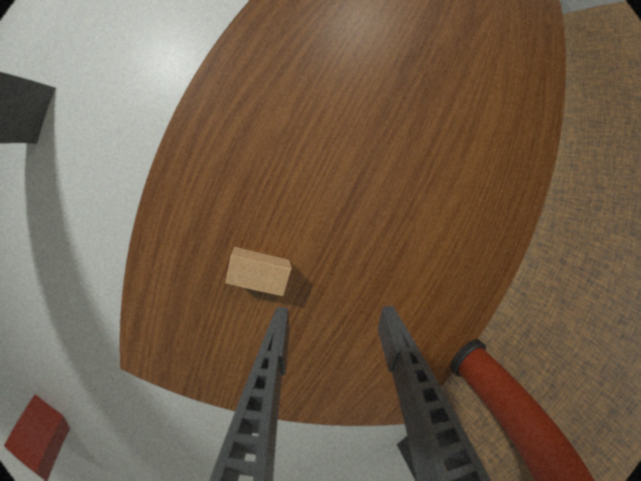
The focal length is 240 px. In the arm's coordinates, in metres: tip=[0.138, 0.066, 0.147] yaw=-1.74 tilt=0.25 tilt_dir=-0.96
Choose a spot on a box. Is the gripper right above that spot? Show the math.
Box: at (258, 272)
Where the gripper would land: (296, 234)
Error right in the image ≈ -0.042 m
Error up in the image ≈ -0.029 m
Image right, in the arm's axes = (cos(yaw), sin(yaw)) = (cos(-1.74), sin(-1.74)) = (-0.168, -0.986)
Image up, in the arm's axes = (-sin(yaw), cos(yaw)) = (0.986, -0.168)
Move = error right × image right + error up × image up = -0.042 × (-0.168, -0.986) + (-0.029) × (0.986, -0.168) = (-0.022, 0.046) m
New position = tip + move = (0.138, 0.066) + (-0.022, 0.046) = (0.116, 0.112) m
Distance to move = √((-0.022)² + 0.046²) = 0.051 m
Lined up (within 0.02 m)? 0.051 ≥ 0.02, so no
